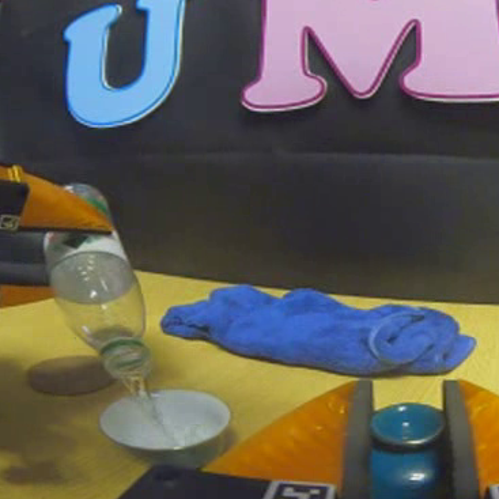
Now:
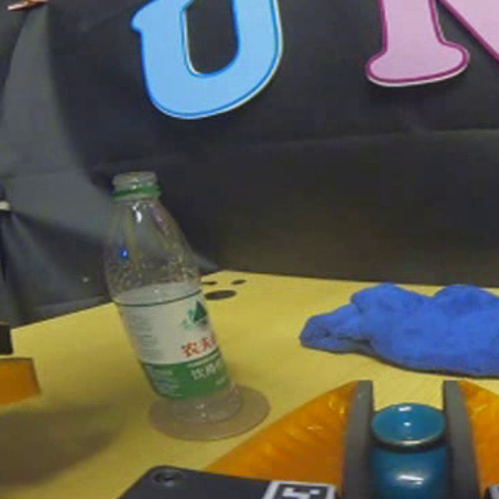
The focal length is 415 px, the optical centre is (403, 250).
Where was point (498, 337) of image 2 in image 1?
[316, 333]
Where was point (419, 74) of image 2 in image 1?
[282, 101]
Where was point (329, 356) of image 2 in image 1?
[182, 342]
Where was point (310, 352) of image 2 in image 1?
[168, 338]
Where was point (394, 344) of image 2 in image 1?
[229, 333]
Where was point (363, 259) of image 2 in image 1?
[229, 263]
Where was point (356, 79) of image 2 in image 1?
[234, 102]
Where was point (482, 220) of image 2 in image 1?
[326, 234]
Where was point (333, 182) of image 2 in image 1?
[207, 194]
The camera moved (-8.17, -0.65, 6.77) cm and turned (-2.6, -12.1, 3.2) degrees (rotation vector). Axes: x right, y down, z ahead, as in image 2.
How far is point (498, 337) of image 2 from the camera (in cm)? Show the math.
In image 1: (316, 333)
Lens distortion: too large to triangulate
Depth by eye ≈ 34.8 cm
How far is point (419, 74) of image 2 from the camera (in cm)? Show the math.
In image 1: (282, 101)
Lens distortion: too large to triangulate
Depth by eye ≈ 42.6 cm
